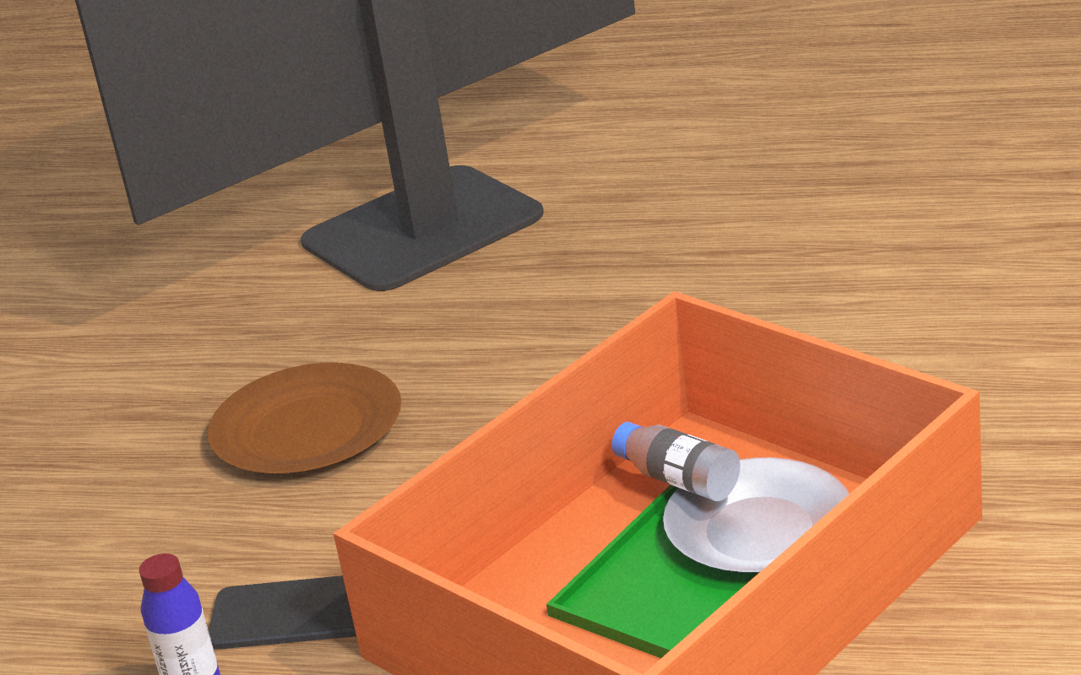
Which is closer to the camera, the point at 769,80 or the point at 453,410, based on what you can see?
the point at 453,410

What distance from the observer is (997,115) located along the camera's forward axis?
220.8 centimetres

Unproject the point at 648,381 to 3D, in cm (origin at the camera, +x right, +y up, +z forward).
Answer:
(9.1, -3.8, 173.8)

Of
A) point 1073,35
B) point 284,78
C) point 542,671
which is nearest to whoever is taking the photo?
point 542,671

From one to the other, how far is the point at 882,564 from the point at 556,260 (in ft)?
2.11

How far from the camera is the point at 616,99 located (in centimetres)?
236.8

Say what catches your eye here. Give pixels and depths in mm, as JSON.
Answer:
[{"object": "bottle", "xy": [175, 619], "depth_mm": 1511}]

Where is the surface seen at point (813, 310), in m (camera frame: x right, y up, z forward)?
(0.256, 0.026, 1.917)

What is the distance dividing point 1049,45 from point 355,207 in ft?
2.67

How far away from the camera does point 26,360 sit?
6.658 feet

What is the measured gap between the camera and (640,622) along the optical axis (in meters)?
1.55

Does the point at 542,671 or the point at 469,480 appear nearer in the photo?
the point at 542,671

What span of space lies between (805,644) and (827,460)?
268 millimetres

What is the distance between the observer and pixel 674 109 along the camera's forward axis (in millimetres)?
2325

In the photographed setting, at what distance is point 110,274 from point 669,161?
1.998 feet

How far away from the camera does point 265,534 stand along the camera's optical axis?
5.663 ft

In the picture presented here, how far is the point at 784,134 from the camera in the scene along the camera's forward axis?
2235mm

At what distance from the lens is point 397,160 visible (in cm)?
207.5
